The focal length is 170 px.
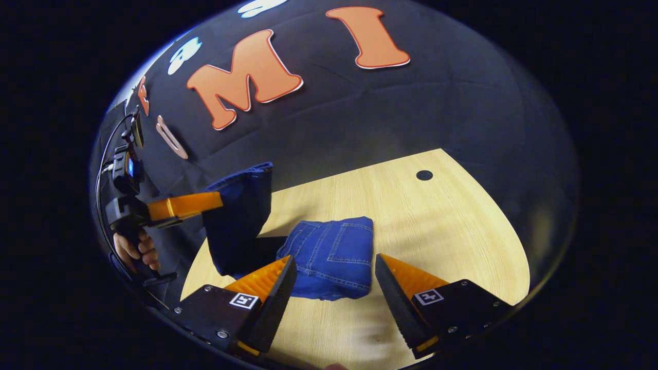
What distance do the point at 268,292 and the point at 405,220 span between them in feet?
1.154

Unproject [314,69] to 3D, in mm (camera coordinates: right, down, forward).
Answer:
(-40, -362, 325)

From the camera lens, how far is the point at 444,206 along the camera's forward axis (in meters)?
0.333

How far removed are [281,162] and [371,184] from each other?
0.334 metres

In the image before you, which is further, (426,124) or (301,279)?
(426,124)

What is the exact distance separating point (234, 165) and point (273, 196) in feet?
0.789

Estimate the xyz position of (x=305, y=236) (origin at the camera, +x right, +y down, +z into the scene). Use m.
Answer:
(-0.058, 0.126, 0.374)

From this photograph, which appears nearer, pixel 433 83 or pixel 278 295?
pixel 278 295

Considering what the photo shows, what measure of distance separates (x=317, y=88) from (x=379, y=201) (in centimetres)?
40.0

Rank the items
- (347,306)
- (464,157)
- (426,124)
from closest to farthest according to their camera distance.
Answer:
(347,306) < (426,124) < (464,157)

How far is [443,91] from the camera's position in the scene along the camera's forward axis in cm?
34.2

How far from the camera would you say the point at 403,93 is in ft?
1.228

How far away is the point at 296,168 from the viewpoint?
612 millimetres

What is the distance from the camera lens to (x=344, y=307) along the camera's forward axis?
236mm

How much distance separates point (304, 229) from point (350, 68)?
500mm

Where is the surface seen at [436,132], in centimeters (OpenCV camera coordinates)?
(38.2, -23.3, 47.1)

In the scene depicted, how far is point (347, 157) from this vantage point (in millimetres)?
573

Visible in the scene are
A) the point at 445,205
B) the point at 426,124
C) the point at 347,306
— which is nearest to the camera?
the point at 347,306

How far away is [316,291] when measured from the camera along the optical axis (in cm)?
27.3

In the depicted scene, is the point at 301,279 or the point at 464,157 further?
the point at 464,157

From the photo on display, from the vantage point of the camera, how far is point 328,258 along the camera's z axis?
0.999ft

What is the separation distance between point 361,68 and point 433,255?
0.532 m

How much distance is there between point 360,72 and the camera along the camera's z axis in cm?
33.3
